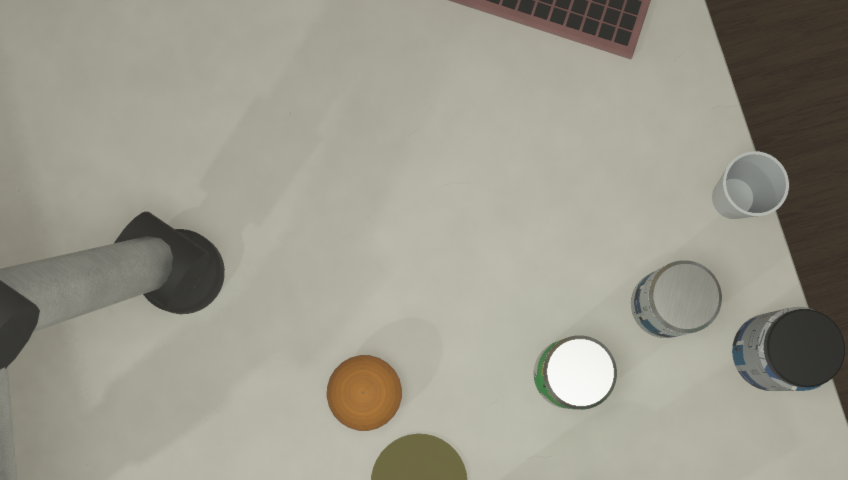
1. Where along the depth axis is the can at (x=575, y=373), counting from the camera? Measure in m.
That's 1.14 m.
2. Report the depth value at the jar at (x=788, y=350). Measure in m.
Estimated at 1.13 m.
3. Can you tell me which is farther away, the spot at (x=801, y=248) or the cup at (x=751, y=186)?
That would be the spot at (x=801, y=248).
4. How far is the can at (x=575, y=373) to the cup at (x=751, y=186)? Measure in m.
Just about 0.31 m.
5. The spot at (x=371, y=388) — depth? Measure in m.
The depth is 1.17 m.
